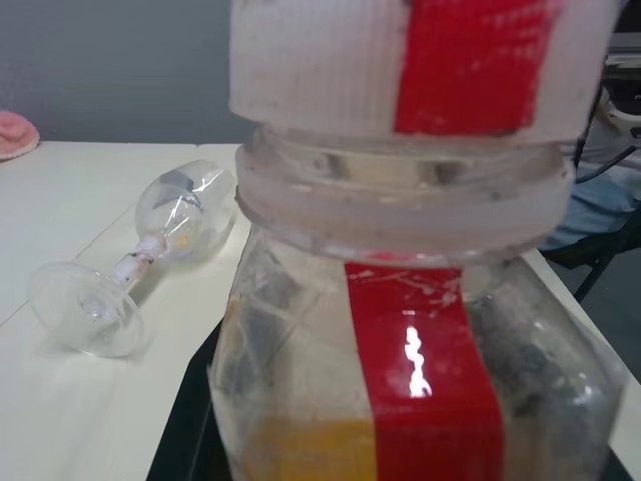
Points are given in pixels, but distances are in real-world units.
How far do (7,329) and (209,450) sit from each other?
0.926 ft

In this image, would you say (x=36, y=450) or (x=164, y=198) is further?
(x=164, y=198)

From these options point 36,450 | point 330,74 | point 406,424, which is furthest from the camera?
point 36,450

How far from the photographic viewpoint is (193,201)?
0.31 m

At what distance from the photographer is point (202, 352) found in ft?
0.27

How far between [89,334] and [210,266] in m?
0.10

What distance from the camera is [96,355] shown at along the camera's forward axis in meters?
0.24

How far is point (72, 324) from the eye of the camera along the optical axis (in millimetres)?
238

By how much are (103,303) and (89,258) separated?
0.432ft

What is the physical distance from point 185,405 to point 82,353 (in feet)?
0.73

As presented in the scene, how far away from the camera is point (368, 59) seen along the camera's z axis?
131 millimetres

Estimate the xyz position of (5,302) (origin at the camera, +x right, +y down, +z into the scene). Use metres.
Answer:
(-0.233, 0.043, 0.286)

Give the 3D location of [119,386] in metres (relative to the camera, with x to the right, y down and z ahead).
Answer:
(-0.116, 0.082, 0.224)

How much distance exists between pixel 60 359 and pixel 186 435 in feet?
0.76

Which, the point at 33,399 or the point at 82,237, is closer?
the point at 33,399

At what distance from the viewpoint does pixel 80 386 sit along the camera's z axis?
0.22 meters

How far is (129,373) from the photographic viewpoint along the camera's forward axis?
0.757 feet

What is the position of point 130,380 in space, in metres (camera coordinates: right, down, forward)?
(-0.111, 0.080, 0.227)

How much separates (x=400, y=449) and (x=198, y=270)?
0.891 ft

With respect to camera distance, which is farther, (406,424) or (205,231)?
(205,231)

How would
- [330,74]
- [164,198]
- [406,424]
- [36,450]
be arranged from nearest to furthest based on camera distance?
1. [406,424]
2. [330,74]
3. [36,450]
4. [164,198]

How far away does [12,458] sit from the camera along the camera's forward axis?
18.8cm

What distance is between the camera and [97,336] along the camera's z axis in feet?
0.78
